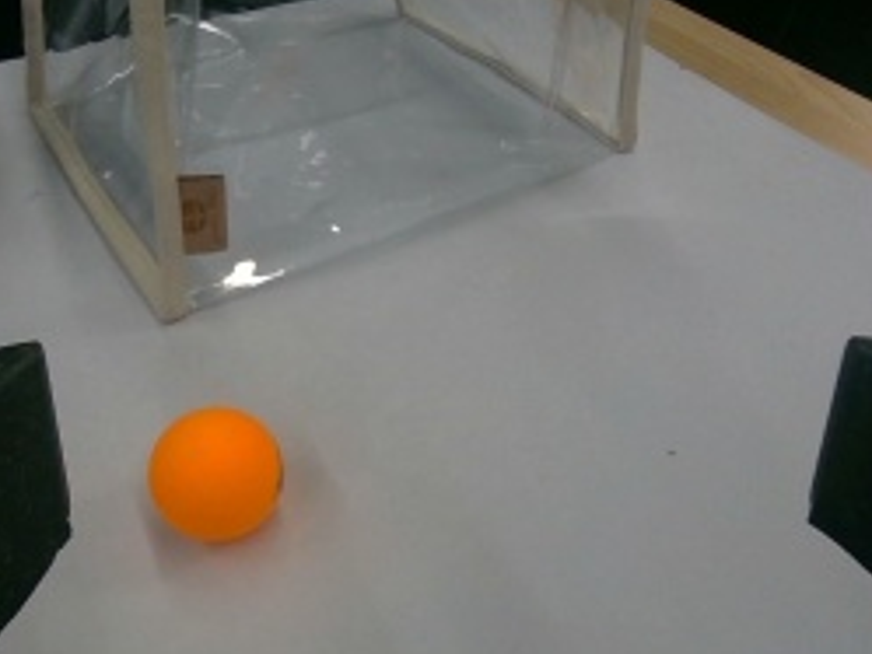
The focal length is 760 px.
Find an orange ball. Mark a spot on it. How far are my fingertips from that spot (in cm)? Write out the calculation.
Where the fingertips would meet: pixel (444, 425), depth ≈ 11.2 cm
Orange ball: pixel (215, 473), depth ≈ 21.4 cm
Forward = object depth - fingertip depth = 21.4 - 11.2 = 10.2 cm
Right of the fingertips ≈ -5.6 cm
Down from the fingertips ≈ 2.0 cm
Distance = sqrt(forward^2 + right^2 + down^2) = sqrt(10.2^2 + (-5.6)^2 + 2.0^2) = 11.8 cm
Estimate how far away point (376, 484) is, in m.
0.251
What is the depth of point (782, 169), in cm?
36.9
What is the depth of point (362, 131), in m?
0.405
